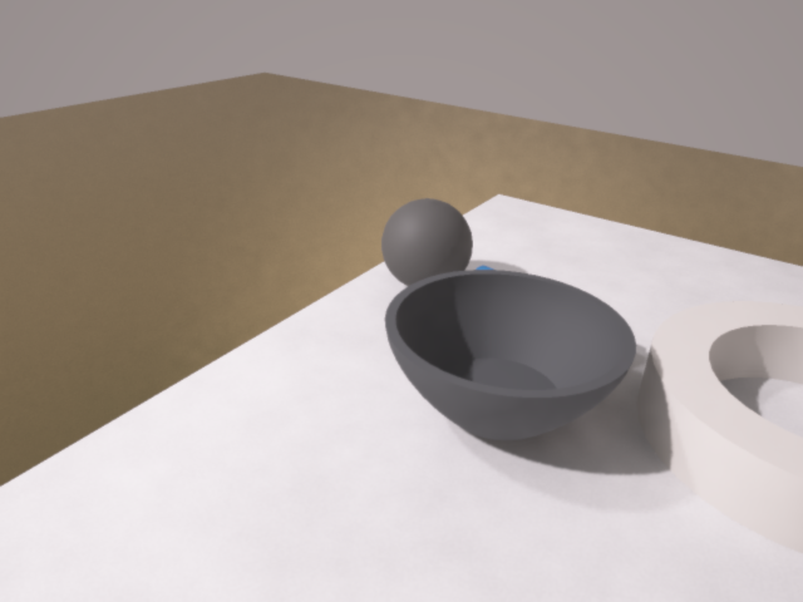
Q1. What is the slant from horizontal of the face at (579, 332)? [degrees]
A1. 61 degrees

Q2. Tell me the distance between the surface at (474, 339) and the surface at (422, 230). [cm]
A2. 6.0 cm

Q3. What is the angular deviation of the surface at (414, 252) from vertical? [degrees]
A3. 12 degrees

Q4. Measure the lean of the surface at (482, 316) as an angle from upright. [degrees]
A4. 33 degrees

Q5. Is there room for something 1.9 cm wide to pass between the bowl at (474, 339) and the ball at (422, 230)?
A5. yes

